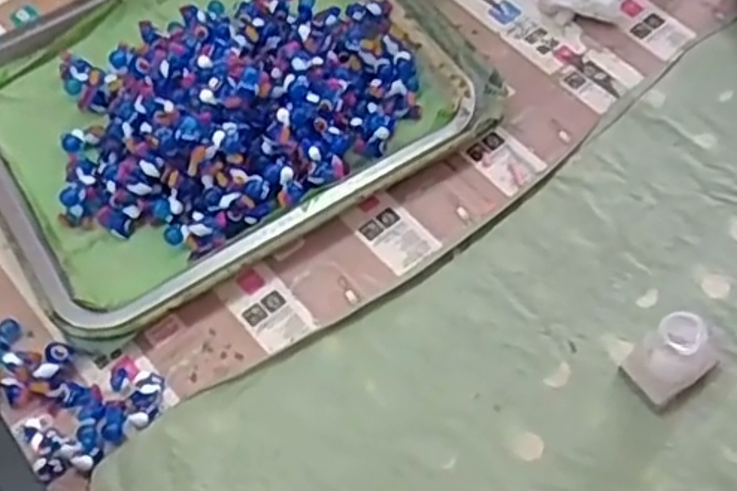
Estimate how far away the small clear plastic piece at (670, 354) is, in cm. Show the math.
Edge pixels: (637, 389), (709, 324)
Actual size ~ 5.6 cm
Size in the image = sqrt((709 - 637)**2 + (389 - 324)**2) = 97 px
Focal length ~ 850 px
Distance from the camera = focal length * actual size / size in the image = 850 * 5.6 / 97 = 49.1 cm
